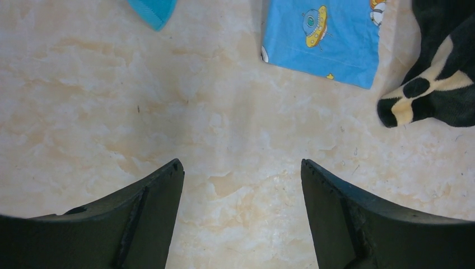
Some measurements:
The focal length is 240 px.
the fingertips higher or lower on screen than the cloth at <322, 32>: lower
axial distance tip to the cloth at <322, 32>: 22.9cm
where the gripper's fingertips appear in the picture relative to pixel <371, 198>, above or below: above
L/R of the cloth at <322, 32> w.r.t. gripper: right
